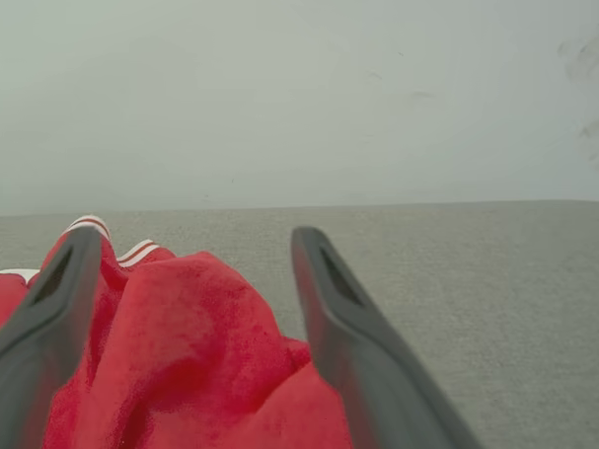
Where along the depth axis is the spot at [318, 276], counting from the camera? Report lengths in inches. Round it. Maybe 4 in.
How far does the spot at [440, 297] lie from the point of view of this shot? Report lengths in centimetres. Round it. It's 35 cm away.
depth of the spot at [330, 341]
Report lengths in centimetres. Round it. About 9 cm from the camera.
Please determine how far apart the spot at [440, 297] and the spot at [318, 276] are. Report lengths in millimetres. Estimated: 279 mm.
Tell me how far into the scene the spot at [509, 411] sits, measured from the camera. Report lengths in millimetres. Looks like 273 mm.
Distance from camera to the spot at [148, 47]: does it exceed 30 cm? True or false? true
